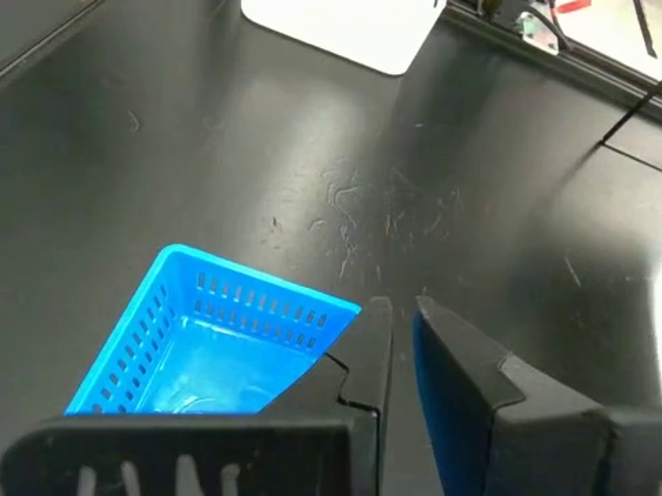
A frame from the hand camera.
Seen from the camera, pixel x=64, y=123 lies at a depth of 13.3 in.
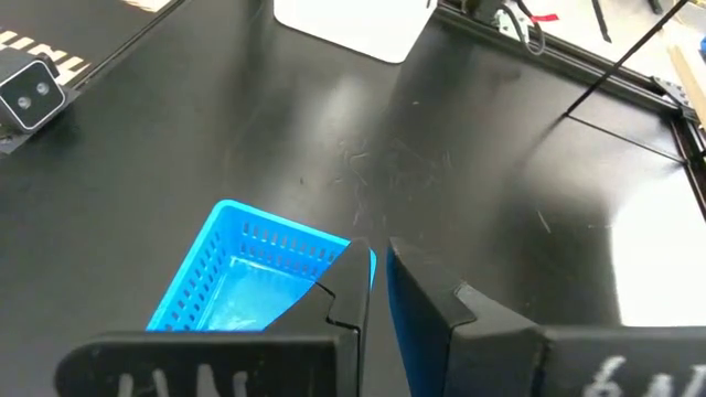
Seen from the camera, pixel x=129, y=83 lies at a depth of 13.7 in.
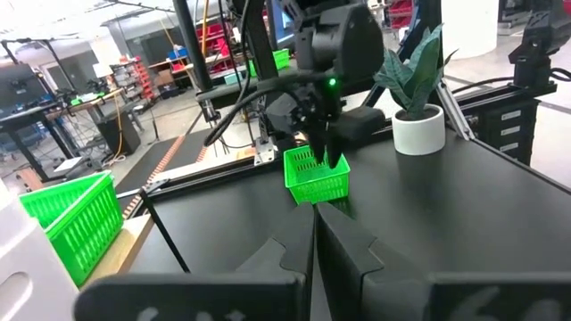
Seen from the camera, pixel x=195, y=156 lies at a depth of 113.0 in.
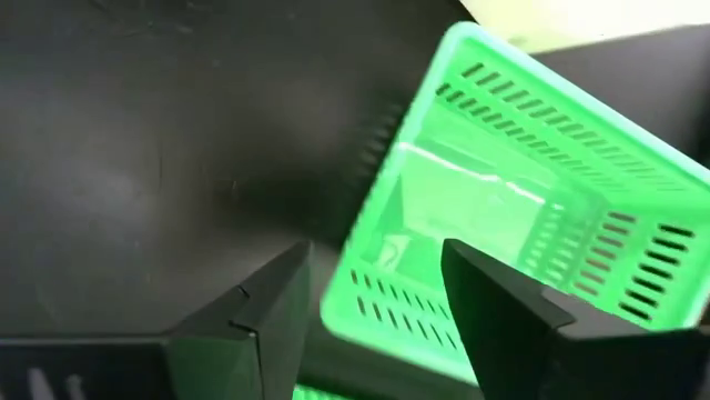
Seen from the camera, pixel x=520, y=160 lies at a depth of 7.5 in.
